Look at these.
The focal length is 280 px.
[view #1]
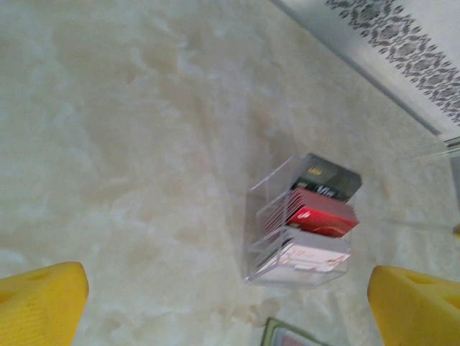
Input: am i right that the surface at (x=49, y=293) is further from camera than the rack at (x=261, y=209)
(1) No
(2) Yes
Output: 1
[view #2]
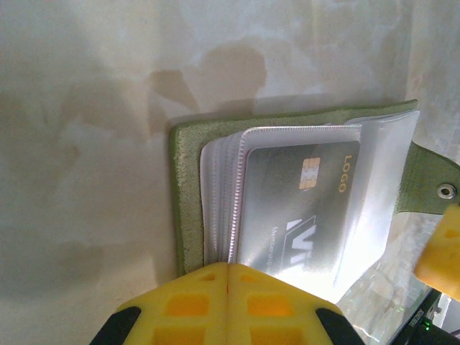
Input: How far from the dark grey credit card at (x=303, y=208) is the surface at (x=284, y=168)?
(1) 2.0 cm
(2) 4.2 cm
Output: 1
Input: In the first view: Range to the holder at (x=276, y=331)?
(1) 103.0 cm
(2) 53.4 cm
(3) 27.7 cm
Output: 3
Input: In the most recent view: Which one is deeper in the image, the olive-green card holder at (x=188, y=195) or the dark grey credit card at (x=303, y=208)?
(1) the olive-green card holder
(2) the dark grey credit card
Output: 2
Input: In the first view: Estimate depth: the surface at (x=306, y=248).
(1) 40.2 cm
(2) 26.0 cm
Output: 2
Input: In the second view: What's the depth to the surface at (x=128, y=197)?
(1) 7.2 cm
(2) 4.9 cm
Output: 1
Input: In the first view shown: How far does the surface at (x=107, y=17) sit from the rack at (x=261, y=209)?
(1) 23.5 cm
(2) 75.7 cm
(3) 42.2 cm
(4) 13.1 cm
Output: 1
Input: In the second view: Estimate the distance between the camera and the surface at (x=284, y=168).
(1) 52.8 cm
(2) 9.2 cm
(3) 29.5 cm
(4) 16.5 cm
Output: 2
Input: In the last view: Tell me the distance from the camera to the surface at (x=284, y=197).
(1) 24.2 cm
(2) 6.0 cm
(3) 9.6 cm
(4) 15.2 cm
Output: 3
